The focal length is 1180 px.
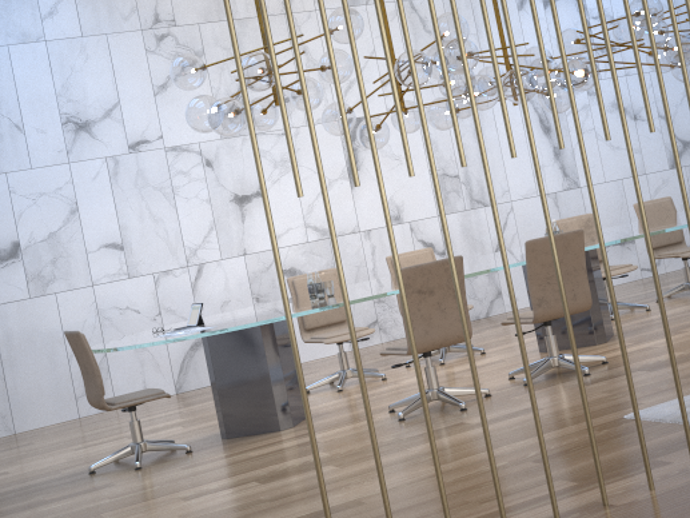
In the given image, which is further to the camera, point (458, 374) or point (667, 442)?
point (458, 374)

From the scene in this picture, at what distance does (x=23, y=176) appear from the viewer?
457 inches

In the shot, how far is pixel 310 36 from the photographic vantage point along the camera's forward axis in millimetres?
12937

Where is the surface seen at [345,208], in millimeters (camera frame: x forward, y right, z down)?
(12988, 0, -552)

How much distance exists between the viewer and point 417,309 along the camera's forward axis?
7819 millimetres

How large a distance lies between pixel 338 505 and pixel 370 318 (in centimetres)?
722

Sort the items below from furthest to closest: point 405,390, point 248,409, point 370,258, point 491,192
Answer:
point 370,258 > point 405,390 > point 248,409 > point 491,192

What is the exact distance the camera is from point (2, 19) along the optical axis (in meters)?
11.6

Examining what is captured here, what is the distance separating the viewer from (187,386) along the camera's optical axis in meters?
12.2

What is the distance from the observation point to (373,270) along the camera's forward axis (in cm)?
1308

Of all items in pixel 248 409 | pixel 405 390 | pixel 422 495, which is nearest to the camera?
pixel 422 495

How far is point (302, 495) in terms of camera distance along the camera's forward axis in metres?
6.22

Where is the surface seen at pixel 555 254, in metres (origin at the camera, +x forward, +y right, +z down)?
(4.86, 0.86, -0.02)

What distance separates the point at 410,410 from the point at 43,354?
4972mm

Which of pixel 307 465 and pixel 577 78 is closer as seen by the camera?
pixel 307 465

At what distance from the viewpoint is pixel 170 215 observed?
12179mm

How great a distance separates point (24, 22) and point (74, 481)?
546cm

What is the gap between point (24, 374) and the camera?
37.8 ft

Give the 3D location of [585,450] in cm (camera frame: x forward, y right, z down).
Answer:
(596, 120, 95)

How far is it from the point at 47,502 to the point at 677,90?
406 inches

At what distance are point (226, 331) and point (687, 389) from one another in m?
2.88

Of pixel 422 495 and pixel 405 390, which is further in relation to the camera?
pixel 405 390

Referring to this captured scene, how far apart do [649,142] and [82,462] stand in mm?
8745
